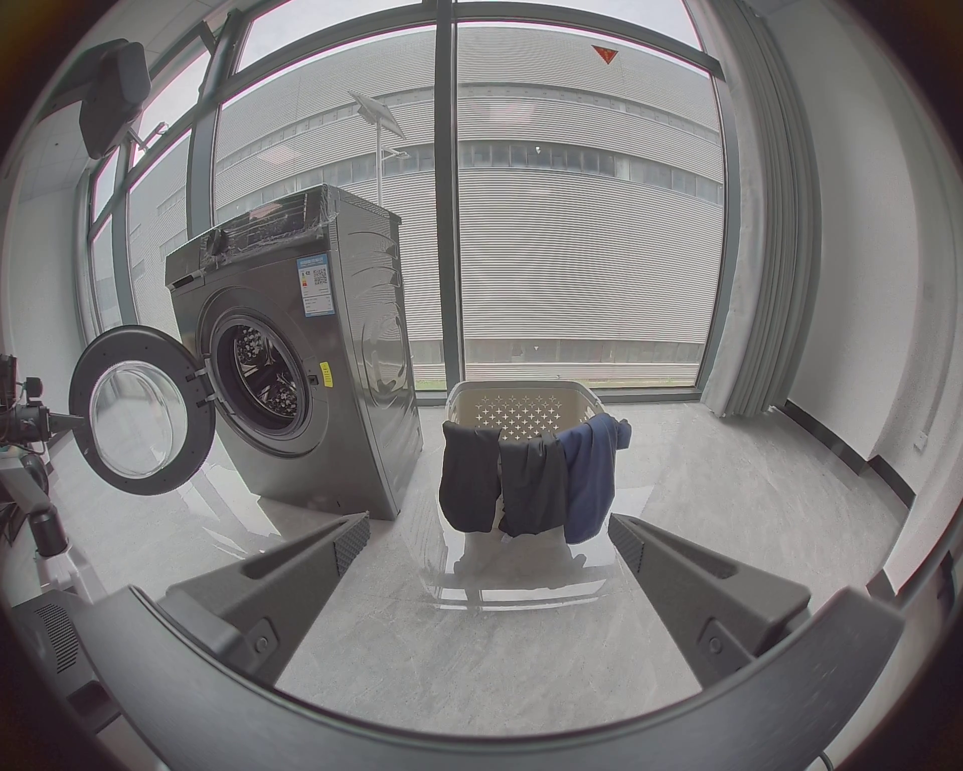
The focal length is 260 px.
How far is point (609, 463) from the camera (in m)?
0.501
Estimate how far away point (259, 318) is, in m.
0.443
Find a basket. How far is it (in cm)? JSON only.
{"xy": [523, 408], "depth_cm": 77.8}
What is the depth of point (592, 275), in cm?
112.3
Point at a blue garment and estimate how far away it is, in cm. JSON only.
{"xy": [590, 445], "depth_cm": 50.2}
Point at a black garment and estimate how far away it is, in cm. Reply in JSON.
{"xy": [469, 491], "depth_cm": 53.3}
